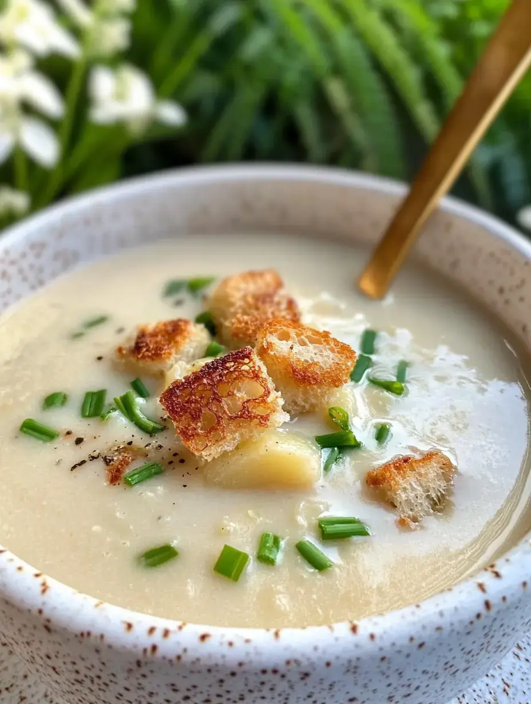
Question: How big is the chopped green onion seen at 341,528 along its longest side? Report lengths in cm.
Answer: 1.1

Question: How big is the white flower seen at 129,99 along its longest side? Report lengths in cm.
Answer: 3.3

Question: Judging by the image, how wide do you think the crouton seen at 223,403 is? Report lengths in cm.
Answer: 2.3

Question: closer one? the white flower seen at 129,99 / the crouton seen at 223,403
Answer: crouton

